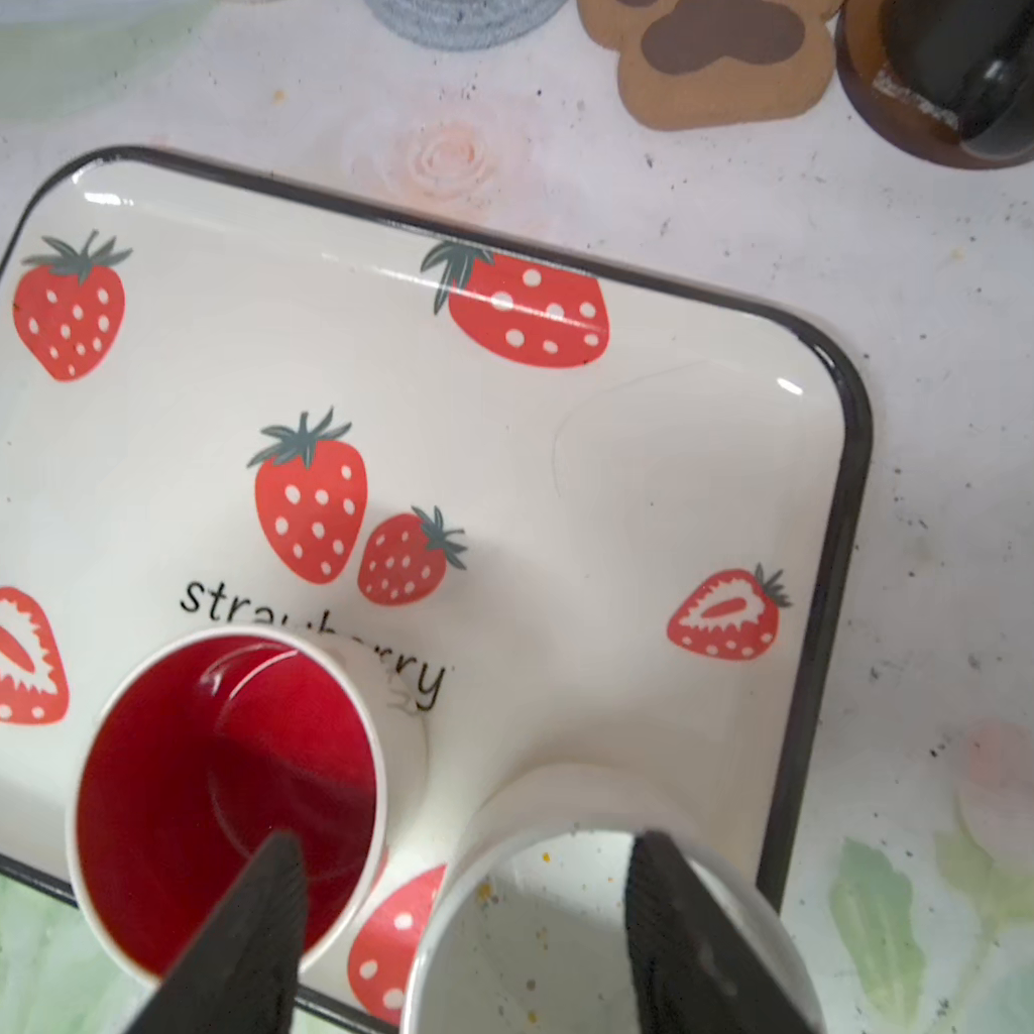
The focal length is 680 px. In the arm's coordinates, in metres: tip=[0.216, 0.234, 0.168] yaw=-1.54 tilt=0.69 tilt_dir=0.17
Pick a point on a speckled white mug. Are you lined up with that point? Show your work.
Speckled white mug: pixel (522, 954)
Going straight down, the gripper lands at: (507, 728)
Offset right in the picture ≈ 0.005 m
Offset up in the picture ≈ -0.065 m
Picture right, in the arm's axes = (cos(yaw), sin(yaw)) = (cos(-1.54), sin(-1.54)) = (0.031, -1.000)
Picture up, in the arm's axes = (-sin(yaw), cos(yaw)) = (1.000, 0.031)
Move = offset right · picture right + offset up · picture up = 0.005 · (0.031, -1.000) + (-0.065) · (1.000, 0.031) = (-0.065, -0.007) m
Target = tip + move = (0.216, 0.234) + (-0.065, -0.007) = (0.151, 0.227) m
Length of the move = √((-0.065)² + (-0.007)²) = 0.065 m
Lined up (within 0.02 m)? 0.065 ≥ 0.02, so no
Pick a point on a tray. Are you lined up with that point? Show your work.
Tray: pixel (668, 472)
Going straight down, the gripper lands at: (507, 728)
Offset right in the picture ≈ 0.064 m
Offset up in the picture ≈ 0.088 m
Picture right, in the arm's axes = (cos(yaw), sin(yaw)) = (cos(-1.54), sin(-1.54)) = (0.031, -1.000)
Picture up, in the arm's axes = (-sin(yaw), cos(yaw)) = (1.000, 0.031)
Move = offset right · picture right + offset up · picture up = 0.064 · (0.031, -1.000) + 0.088 · (1.000, 0.031) = (0.090, -0.061) m
Target = tip + move = (0.216, 0.234) + (0.090, -0.061) = (0.306, 0.173) m
Length of the move = √(0.090² + (-0.061)²) = 0.109 m
Lined up (within 0.02 m)? 0.109 ≥ 0.02, so no
